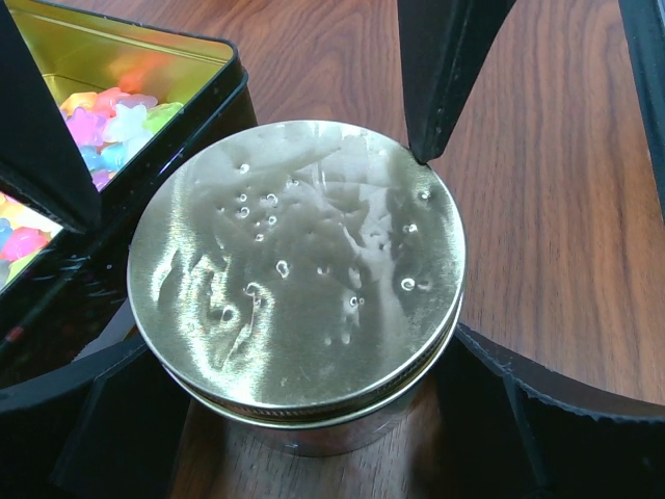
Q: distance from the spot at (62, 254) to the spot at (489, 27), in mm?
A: 127 mm
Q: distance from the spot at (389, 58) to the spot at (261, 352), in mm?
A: 223 mm
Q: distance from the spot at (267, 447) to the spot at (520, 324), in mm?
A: 101 mm
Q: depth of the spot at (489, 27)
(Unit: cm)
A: 7.4 cm
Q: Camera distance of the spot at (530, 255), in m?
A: 0.169 m
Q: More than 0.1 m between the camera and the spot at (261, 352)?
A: no
